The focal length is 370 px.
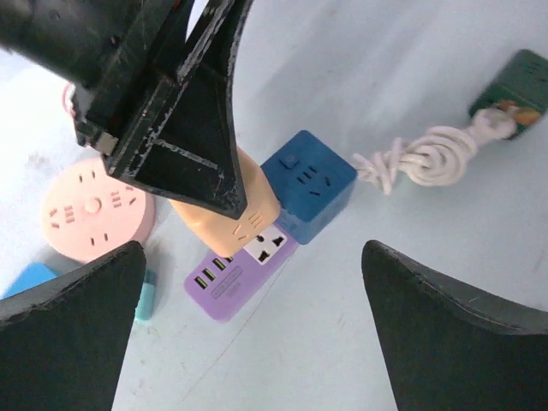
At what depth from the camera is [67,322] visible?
0.289ft

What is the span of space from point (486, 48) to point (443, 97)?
9.2 cm

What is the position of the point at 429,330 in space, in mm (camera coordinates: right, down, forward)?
(39, 31, 94)

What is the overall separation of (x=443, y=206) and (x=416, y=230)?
39 mm

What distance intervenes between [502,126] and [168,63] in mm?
341

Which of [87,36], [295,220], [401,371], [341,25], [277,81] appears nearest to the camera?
[401,371]

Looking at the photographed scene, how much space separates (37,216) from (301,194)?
0.28m

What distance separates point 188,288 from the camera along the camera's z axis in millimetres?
312

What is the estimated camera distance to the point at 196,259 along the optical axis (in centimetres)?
34.9

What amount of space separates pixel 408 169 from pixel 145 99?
0.871 feet

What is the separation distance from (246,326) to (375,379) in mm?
119

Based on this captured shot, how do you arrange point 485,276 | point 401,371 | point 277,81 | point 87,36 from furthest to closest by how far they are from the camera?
point 277,81 → point 485,276 → point 87,36 → point 401,371

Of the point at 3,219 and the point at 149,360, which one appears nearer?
the point at 149,360

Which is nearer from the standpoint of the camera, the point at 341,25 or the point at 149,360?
the point at 149,360

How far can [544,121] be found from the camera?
411 mm

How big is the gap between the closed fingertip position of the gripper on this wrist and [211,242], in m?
0.09

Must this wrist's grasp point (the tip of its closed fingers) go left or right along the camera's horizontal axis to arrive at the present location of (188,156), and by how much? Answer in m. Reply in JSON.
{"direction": "left", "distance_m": 0.033}

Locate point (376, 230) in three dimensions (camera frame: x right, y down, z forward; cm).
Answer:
(9.9, 2.4, 36.4)

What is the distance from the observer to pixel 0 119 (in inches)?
15.72

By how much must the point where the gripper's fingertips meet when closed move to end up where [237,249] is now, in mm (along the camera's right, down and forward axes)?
(-15, 11, 95)

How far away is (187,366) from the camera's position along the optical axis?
0.32 metres

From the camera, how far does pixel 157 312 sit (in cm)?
33.1

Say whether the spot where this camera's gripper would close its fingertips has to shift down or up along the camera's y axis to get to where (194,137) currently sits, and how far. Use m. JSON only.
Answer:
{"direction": "up", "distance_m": 0.052}

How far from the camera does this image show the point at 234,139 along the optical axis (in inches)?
7.63

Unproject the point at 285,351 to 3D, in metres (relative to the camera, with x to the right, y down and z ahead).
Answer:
(0.010, 0.128, 0.324)

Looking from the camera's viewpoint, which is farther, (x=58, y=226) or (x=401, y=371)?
(x=58, y=226)

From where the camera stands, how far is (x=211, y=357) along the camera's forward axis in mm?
320
